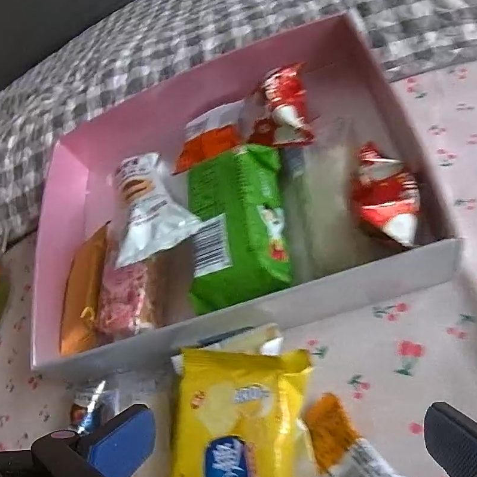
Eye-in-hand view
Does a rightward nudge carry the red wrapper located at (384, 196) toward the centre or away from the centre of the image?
Away from the centre
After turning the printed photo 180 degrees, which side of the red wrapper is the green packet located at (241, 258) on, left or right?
Right
